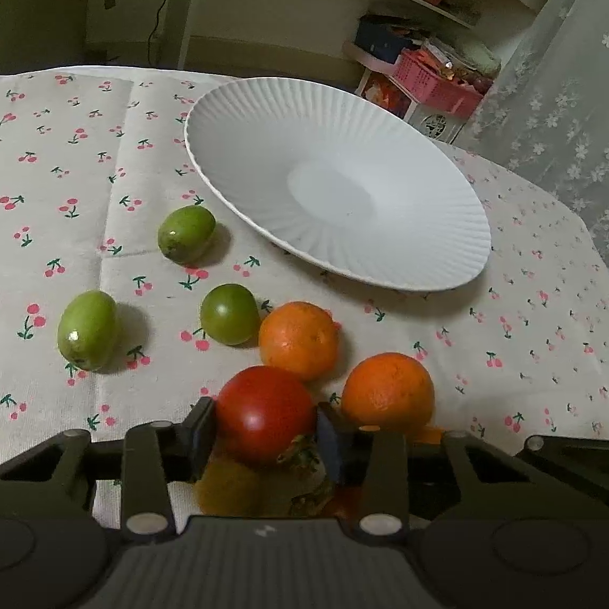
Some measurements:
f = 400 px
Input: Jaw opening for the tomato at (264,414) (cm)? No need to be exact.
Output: 3
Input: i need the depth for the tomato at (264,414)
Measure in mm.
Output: 132
